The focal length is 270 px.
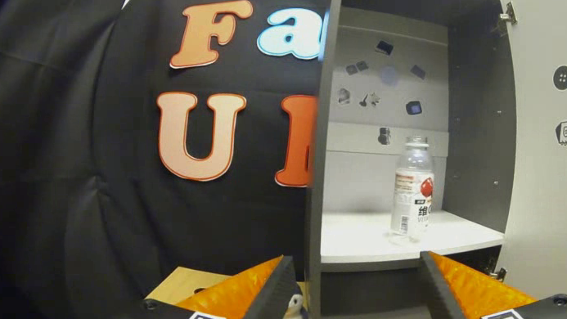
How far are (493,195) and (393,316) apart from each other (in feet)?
1.236

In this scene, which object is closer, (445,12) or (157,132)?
(445,12)

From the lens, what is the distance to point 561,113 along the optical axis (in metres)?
0.216

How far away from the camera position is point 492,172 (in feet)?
1.353

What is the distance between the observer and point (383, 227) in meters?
0.510

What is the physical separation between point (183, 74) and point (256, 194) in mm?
522

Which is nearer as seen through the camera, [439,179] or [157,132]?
[439,179]

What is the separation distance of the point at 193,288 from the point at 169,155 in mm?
512

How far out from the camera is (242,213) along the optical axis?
2.918 feet

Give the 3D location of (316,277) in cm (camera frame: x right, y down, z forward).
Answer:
(3.7, 20.1, 36.0)

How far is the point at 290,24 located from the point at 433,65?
0.518m

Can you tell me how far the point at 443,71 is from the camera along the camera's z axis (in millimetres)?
601

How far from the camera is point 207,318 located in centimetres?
8.2

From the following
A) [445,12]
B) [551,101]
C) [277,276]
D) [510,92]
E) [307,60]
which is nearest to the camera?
[277,276]

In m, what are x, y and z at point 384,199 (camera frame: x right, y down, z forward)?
(0.258, 0.121, 0.648)

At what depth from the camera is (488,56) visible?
1.337 ft

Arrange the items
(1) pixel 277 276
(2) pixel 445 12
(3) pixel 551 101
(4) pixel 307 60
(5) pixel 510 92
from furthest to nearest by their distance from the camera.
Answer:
(4) pixel 307 60 → (2) pixel 445 12 → (5) pixel 510 92 → (3) pixel 551 101 → (1) pixel 277 276

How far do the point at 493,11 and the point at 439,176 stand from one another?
510 mm

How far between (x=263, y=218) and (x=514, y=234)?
0.737 metres

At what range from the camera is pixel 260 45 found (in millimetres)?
830

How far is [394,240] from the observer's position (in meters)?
0.404

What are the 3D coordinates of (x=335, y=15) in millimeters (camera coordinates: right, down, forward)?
(63, -238, 331)
